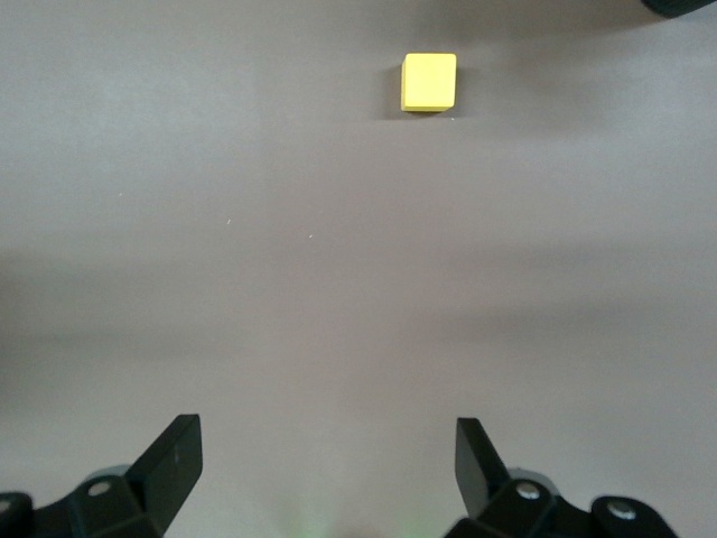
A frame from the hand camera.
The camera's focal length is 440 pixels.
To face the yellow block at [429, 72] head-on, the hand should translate 0.080m right and 0.222m up.
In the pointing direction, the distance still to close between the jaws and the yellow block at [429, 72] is 0.285m.
